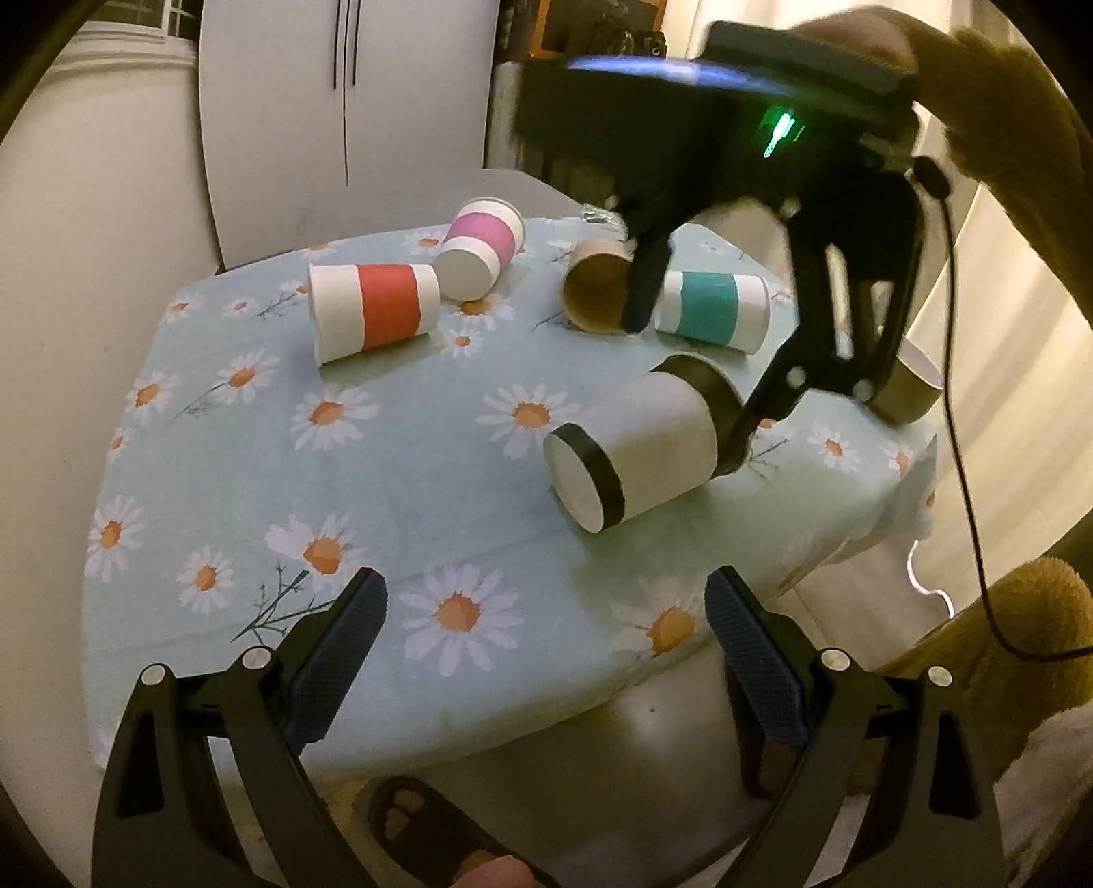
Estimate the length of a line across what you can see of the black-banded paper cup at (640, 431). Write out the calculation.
Real size ≈ 5.9 cm
Opposite edges: (619, 388), (674, 497)
Apparent size = sqrt((674 - 619)^2 + (497 - 388)^2) = 122 px
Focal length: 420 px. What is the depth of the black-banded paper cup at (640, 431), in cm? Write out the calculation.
Depth = focal length * real size / apparent size = 420 * 5.9 / 122 = 20.3 cm
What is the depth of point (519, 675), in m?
0.164
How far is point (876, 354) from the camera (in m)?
0.107
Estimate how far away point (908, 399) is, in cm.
29.4
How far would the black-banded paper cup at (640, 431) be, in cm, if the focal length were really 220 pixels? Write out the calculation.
Depth = focal length * real size / apparent size = 220 * 5.9 / 122 = 10.6 cm
